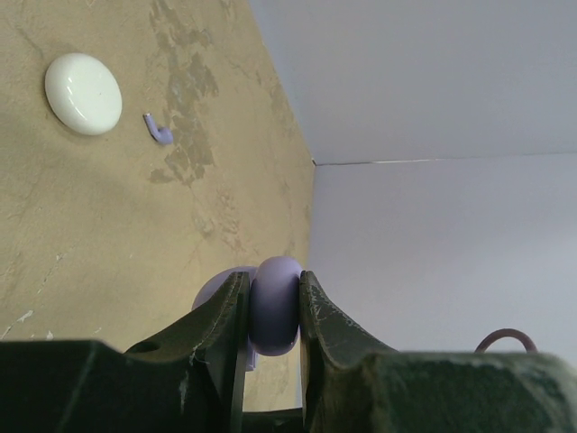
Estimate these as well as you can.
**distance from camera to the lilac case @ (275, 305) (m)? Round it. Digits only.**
0.13

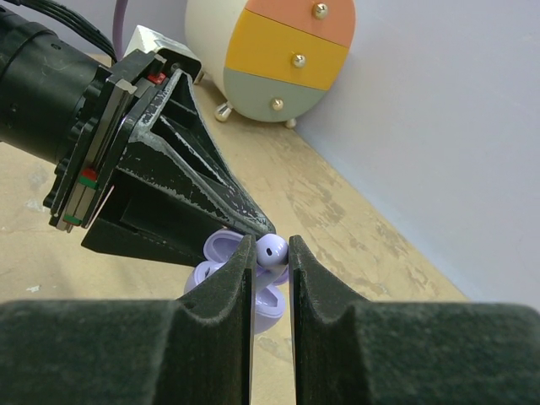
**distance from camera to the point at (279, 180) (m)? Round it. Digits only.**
0.50

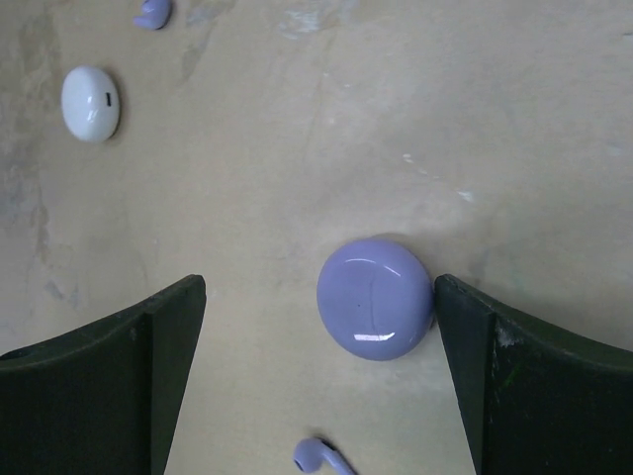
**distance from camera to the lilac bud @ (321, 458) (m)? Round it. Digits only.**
0.19

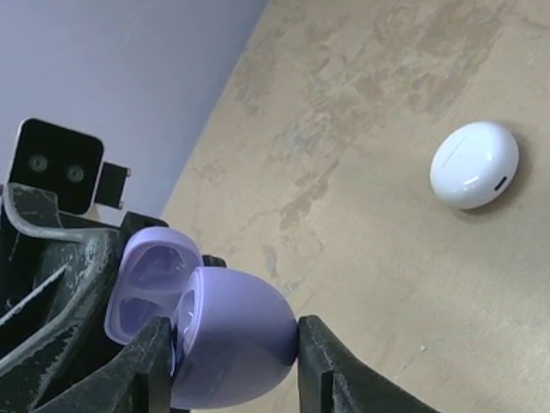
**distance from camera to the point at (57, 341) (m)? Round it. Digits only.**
0.16

